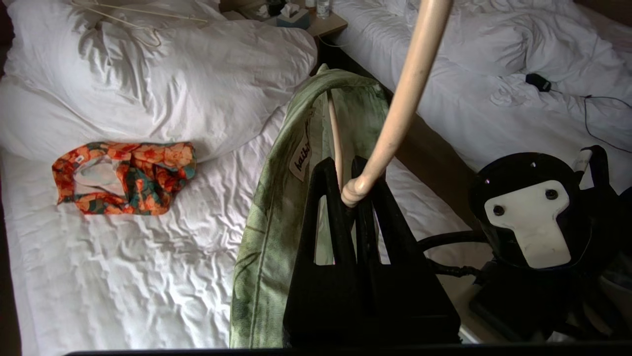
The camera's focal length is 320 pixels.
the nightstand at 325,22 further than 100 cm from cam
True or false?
true
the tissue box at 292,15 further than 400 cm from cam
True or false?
false
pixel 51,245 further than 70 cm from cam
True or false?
true
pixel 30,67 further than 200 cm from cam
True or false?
false
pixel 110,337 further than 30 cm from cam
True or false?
true
